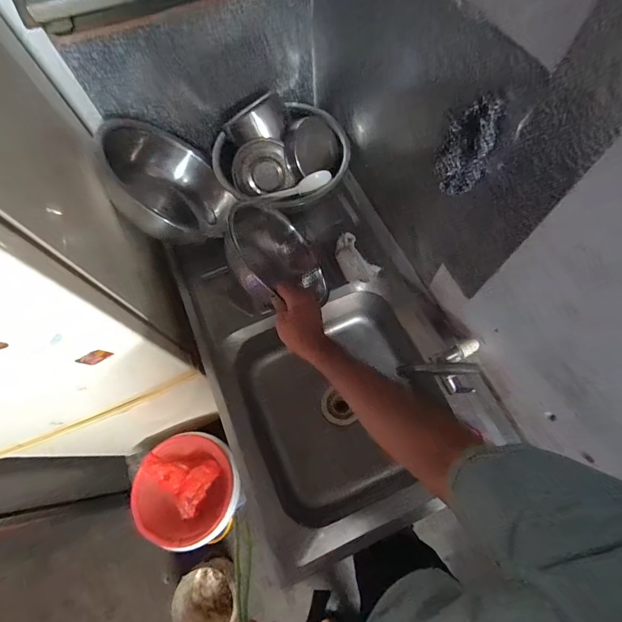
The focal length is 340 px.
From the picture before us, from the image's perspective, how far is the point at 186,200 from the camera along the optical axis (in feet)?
2.98

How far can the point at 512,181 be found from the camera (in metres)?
0.44

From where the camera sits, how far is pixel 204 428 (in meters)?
1.28

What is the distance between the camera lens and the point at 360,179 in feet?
2.88

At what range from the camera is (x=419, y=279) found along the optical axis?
818 millimetres

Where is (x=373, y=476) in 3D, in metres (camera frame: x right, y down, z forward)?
(0.148, 0.396, 0.812)

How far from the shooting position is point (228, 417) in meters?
0.73

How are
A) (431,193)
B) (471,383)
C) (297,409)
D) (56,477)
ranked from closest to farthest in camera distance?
(431,193) < (471,383) < (297,409) < (56,477)

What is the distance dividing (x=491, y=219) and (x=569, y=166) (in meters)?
0.13

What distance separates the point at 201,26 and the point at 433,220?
64.0 centimetres

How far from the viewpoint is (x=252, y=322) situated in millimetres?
821

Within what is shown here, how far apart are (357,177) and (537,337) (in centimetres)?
58.4

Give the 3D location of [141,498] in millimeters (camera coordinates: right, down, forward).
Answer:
(-532, 587, 1064)

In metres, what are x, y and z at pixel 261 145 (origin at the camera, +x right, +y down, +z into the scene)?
(-0.117, -0.390, 0.798)

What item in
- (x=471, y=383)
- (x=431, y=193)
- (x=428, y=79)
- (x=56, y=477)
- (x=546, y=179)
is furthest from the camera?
(x=56, y=477)

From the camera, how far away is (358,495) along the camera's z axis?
2.616ft

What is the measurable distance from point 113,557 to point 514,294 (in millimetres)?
1681

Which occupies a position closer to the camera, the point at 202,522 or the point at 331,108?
the point at 331,108

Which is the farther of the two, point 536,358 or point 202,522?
point 202,522

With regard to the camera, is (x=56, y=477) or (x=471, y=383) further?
(x=56, y=477)

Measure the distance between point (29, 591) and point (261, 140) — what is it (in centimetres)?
194.5

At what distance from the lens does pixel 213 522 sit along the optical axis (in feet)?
3.59

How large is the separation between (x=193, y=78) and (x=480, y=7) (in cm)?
65.8
